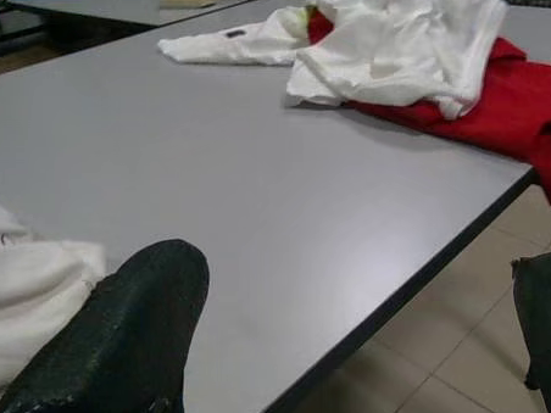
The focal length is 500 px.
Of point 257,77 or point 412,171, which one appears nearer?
point 412,171

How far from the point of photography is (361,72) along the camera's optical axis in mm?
471

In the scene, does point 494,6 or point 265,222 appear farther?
point 494,6

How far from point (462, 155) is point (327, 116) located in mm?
141

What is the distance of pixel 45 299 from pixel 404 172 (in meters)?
0.25

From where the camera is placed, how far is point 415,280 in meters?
0.28

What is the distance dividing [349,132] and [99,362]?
0.40 m

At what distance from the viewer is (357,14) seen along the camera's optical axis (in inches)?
19.55

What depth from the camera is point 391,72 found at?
1.451ft

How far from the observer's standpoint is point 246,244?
31.8cm

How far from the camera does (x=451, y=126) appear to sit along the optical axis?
401 mm

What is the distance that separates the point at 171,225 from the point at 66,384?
0.954ft

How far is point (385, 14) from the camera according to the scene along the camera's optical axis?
0.48 metres

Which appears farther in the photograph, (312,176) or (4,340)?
(312,176)

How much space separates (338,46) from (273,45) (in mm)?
160

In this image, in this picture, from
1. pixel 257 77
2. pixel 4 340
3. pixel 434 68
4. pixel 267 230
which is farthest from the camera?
pixel 257 77

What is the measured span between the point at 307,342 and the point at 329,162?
18.7 cm

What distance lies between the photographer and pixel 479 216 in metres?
0.32

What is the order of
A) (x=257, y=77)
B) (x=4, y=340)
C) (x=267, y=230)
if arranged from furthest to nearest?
1. (x=257, y=77)
2. (x=267, y=230)
3. (x=4, y=340)

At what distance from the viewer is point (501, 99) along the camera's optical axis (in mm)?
426

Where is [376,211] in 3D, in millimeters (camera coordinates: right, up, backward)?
(68, -3, -331)

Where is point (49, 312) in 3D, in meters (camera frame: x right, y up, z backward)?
(-0.114, -0.054, -0.261)

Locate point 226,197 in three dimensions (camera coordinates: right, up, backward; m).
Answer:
(-0.035, 0.006, -0.370)
